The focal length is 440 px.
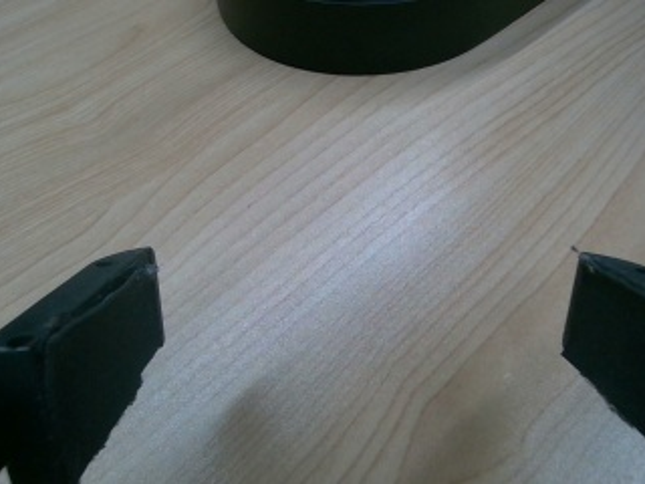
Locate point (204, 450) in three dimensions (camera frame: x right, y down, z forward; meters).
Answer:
(-0.030, 0.054, 0.112)

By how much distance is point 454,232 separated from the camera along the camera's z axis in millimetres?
143

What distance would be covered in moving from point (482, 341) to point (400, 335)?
23 mm

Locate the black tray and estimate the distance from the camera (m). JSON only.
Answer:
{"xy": [375, 35], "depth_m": 0.172}

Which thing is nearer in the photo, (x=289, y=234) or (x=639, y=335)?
(x=639, y=335)

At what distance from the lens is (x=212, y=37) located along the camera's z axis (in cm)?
20.7

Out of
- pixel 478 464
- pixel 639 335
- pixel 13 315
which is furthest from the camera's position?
pixel 13 315

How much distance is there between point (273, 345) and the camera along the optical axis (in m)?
0.126

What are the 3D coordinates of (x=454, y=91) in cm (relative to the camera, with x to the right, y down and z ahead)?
(5.3, -6.1, 17.8)

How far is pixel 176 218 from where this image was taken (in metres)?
0.152

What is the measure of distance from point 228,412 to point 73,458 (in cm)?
5.5

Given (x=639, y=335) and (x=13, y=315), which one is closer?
(x=639, y=335)

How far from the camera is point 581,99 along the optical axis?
171mm

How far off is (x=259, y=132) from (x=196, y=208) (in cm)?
4.1

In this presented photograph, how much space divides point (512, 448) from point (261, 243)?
3.63 inches

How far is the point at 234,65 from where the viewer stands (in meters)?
0.194

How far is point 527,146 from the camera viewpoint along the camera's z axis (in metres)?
0.160

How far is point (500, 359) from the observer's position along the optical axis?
0.394 ft
